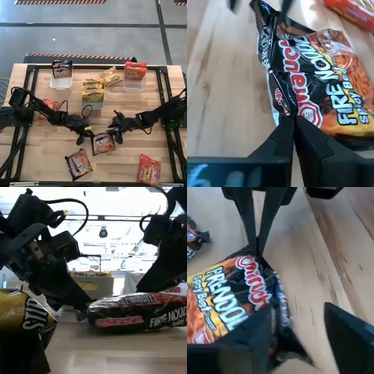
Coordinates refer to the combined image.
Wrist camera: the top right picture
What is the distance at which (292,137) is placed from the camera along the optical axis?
2.97 inches

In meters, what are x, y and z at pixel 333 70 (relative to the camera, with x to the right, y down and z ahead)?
(0.045, -0.020, 0.144)

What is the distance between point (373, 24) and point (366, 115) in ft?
0.895

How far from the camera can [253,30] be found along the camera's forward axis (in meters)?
0.184

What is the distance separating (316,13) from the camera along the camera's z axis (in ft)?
0.952

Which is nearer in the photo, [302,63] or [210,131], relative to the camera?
[210,131]

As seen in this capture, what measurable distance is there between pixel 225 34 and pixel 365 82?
140 mm

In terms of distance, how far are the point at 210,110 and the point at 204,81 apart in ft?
0.080

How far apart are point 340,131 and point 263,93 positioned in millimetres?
68

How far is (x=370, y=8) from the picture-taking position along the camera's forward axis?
13.26 inches

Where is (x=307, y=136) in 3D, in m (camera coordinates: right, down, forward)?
(0.012, 0.020, 0.076)

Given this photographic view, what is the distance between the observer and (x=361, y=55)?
27.5cm

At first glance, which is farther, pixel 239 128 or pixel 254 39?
pixel 254 39

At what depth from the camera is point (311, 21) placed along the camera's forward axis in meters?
0.263

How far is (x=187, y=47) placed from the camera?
13.4 cm

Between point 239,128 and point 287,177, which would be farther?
point 239,128

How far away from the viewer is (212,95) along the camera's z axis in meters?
0.121

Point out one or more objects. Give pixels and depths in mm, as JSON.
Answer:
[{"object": "dark packet", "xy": [331, 93], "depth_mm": 131}]
